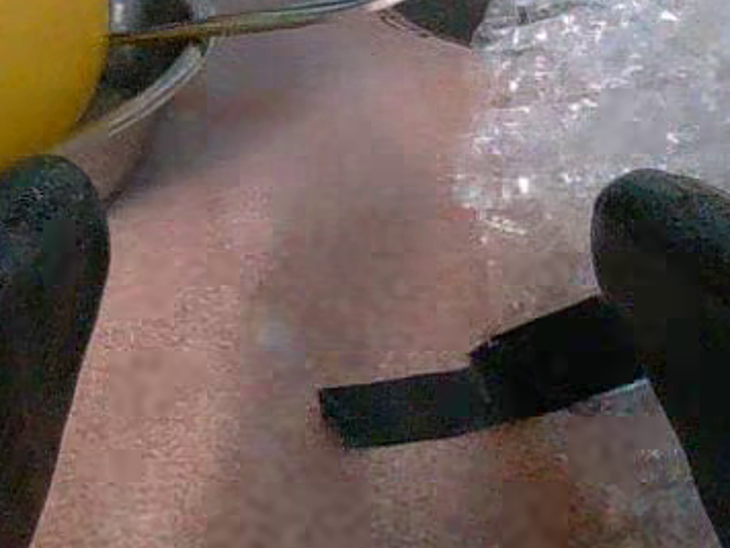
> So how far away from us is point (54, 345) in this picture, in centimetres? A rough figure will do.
It's 8 cm away.
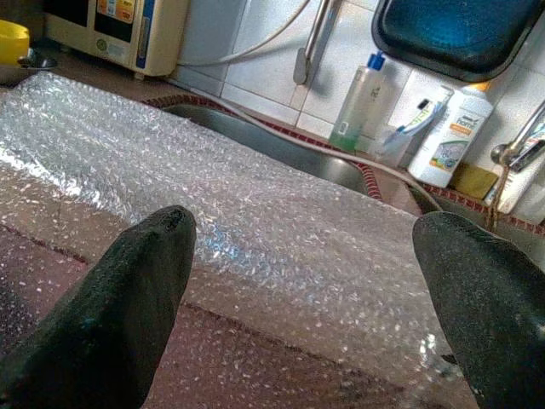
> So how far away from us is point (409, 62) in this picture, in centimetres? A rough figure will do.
It's 71 cm away.
